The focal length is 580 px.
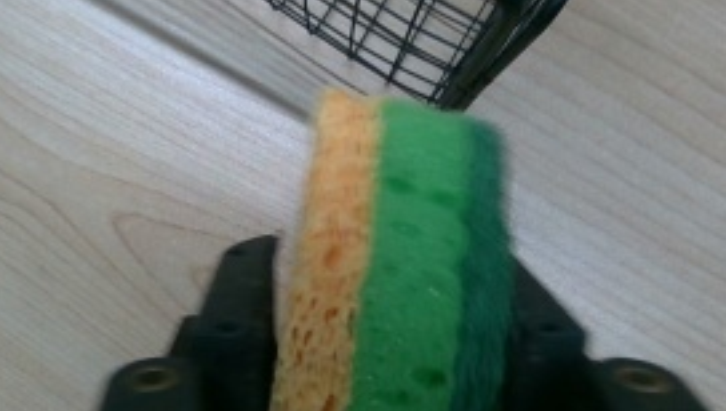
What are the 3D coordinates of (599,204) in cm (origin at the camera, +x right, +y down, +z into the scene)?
(6.8, 0.0, 17.6)

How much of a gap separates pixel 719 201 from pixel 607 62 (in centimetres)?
5.2

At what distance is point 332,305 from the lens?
2.69 inches

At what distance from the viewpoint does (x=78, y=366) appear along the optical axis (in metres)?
0.161

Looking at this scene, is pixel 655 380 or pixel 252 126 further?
pixel 252 126

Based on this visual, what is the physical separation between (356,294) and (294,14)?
128 mm

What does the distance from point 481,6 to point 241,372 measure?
0.143 metres

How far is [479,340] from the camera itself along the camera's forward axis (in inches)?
2.74

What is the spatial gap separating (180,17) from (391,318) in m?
0.141

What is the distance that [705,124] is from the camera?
0.180 metres

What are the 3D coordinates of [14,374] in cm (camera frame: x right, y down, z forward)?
(-10.3, 5.0, 16.0)

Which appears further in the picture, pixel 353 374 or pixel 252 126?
pixel 252 126

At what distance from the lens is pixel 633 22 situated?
18.3 centimetres

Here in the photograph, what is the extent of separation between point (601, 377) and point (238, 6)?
0.148m

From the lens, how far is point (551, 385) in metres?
0.076

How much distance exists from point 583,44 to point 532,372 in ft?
0.439

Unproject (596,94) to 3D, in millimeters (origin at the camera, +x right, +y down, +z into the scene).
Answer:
(68, -32, 180)

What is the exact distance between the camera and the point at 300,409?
66mm

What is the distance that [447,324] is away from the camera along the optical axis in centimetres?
6.8

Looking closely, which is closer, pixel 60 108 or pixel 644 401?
pixel 644 401

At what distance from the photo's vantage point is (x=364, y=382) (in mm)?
66
